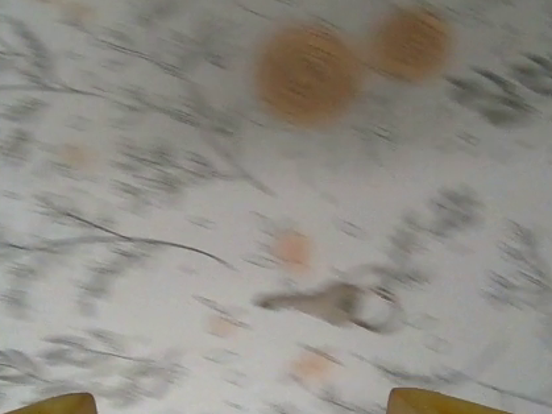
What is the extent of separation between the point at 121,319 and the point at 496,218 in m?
0.152

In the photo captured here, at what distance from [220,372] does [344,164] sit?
0.314 ft

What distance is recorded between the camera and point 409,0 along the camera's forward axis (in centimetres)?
19.8

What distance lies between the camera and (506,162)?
0.202 m

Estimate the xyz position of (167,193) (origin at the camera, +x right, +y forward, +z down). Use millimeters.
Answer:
(-42, 200, -5)

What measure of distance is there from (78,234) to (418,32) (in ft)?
0.499

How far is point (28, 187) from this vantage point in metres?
0.198

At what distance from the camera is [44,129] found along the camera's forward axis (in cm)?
19.7

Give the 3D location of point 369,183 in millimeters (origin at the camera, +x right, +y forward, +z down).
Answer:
(35, 201, -9)

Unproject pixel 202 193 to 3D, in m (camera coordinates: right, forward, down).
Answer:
(-0.029, 0.200, -0.005)

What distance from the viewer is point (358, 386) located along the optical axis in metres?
0.205

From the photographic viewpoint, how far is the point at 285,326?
0.203 meters

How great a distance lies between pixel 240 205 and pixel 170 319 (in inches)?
2.12

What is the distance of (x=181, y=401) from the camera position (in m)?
0.204

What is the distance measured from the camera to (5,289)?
7.88 inches

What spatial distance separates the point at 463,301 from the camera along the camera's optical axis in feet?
0.671
